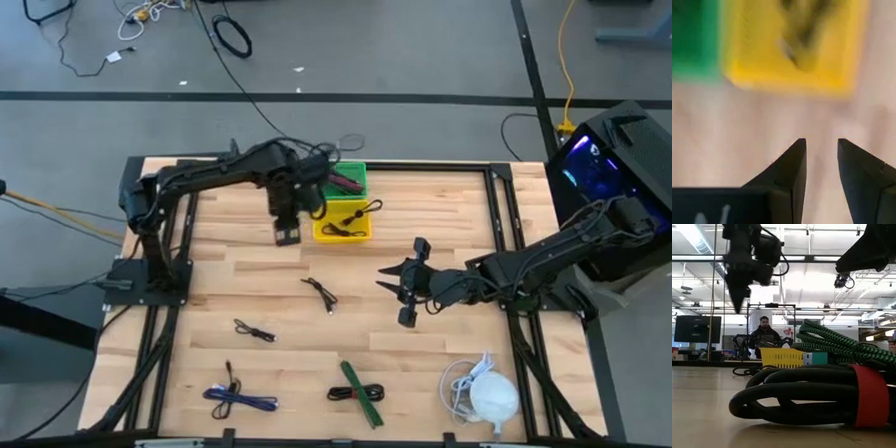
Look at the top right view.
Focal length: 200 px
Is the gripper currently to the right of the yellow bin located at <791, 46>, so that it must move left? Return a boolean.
True
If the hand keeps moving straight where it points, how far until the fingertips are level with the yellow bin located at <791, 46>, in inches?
5.4
